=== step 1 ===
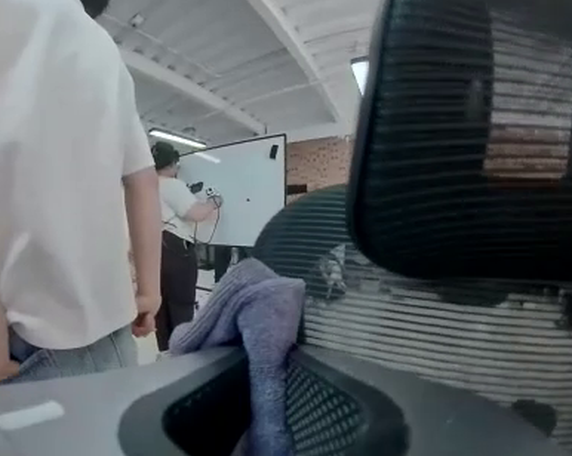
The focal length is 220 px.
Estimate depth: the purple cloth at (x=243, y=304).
9.1 cm
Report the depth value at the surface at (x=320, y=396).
6.8 cm
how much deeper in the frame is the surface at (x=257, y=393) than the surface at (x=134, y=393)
3.7 cm
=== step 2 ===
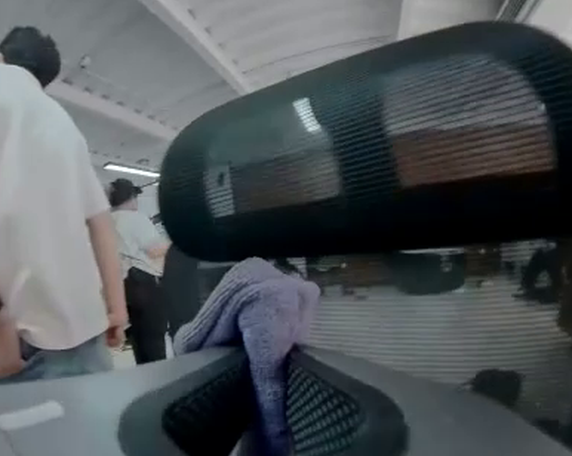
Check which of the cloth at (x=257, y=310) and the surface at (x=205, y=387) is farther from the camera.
the cloth at (x=257, y=310)
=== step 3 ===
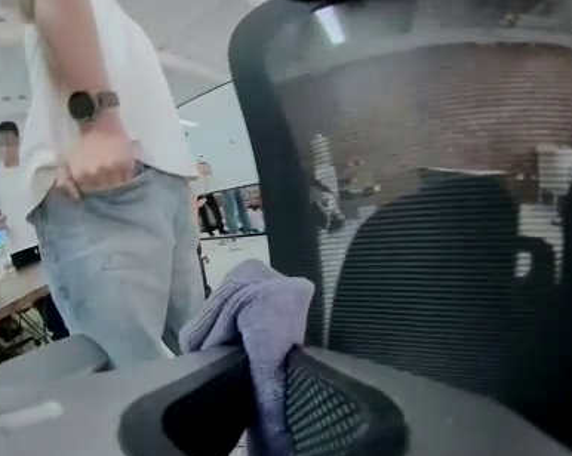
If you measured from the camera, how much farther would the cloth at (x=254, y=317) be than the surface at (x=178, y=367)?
2.2 cm
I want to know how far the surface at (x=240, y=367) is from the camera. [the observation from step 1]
8.3 cm
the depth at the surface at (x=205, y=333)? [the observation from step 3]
9.4 cm
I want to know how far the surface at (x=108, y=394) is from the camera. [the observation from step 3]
4.4 cm
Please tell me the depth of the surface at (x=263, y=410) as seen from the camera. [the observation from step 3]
8.6 cm
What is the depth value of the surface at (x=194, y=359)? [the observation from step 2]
7.6 cm
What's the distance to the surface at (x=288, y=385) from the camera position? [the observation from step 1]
8.8 cm
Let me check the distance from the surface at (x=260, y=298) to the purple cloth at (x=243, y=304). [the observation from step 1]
0.8 cm
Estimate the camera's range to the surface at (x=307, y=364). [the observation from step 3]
7.9 cm
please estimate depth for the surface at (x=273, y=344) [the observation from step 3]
8.9 cm
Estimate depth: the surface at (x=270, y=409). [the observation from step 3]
8.5 cm
